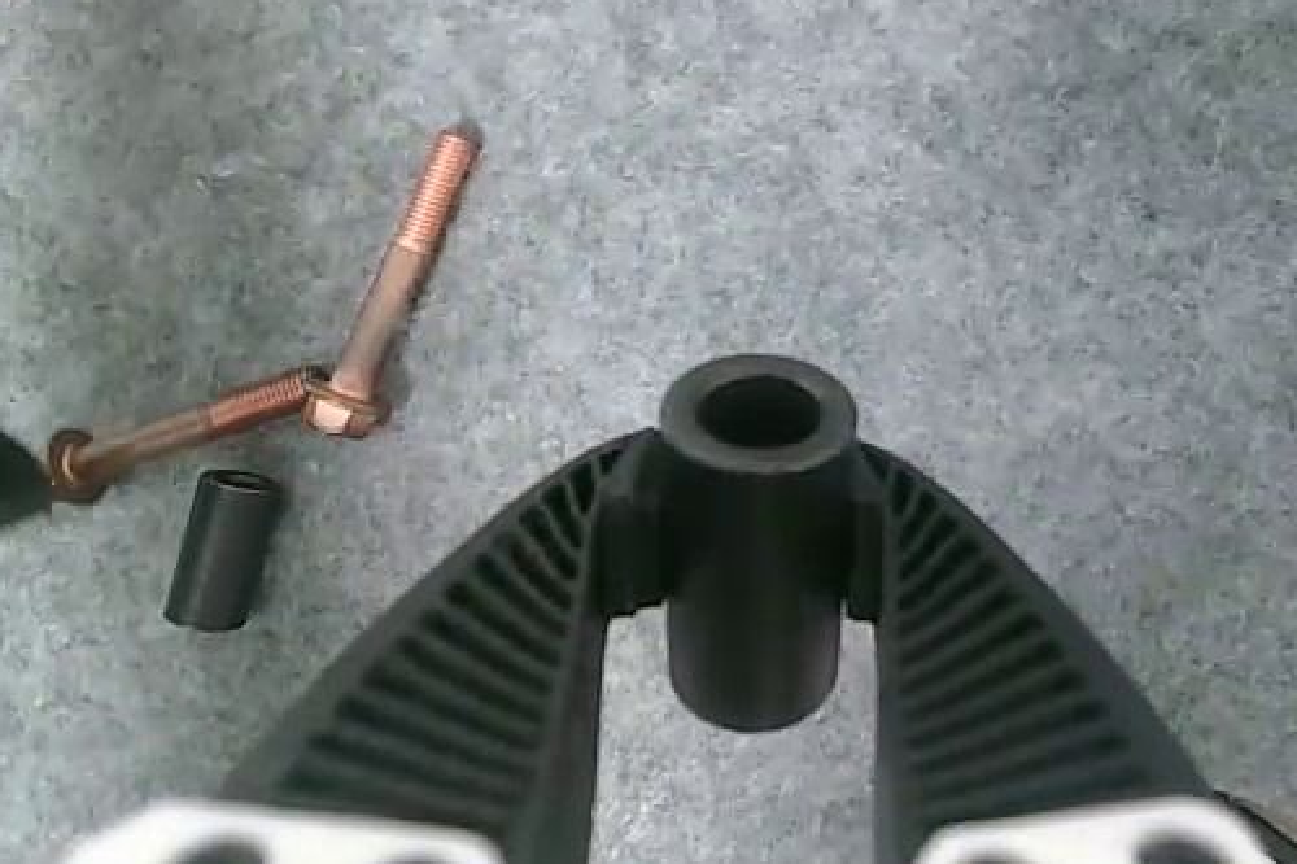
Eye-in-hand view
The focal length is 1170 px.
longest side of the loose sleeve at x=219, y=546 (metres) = 0.038
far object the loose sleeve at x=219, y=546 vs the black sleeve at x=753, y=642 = loose sleeve
